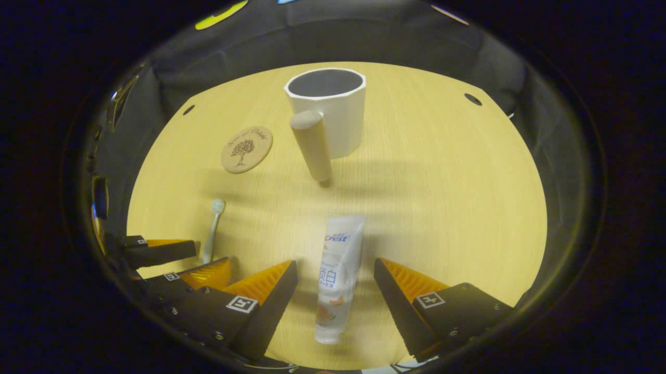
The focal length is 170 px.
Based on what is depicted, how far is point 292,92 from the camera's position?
13.0cm

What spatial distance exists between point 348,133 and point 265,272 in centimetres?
16.6

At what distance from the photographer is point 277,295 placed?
0.091 metres

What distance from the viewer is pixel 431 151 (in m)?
0.191

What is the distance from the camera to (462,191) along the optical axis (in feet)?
0.547

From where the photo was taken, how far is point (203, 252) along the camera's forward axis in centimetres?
16.9

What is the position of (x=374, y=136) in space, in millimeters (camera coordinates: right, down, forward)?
(55, -84, 206)

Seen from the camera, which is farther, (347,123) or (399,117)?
(399,117)

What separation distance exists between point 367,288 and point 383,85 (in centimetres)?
36.8

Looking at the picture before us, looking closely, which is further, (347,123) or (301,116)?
(347,123)

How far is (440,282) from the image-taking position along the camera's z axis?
0.083 meters

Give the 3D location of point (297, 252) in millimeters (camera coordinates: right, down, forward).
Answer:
(-39, 74, 165)

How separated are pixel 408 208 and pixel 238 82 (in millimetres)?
567

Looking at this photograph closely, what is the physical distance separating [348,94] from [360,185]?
110 mm

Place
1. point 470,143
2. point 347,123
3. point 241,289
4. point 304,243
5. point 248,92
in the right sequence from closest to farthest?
point 241,289 → point 347,123 → point 304,243 → point 470,143 → point 248,92

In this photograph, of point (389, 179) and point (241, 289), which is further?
point (389, 179)

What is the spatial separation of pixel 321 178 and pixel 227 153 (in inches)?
6.97

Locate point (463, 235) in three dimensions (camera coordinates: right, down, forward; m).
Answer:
(0.157, 0.059, 0.148)

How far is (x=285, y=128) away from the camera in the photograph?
22.7 centimetres

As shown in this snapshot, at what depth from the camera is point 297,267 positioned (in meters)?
0.159

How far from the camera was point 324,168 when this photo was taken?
0.145 meters

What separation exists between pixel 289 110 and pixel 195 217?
0.252m

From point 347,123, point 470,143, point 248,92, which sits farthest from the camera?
point 248,92
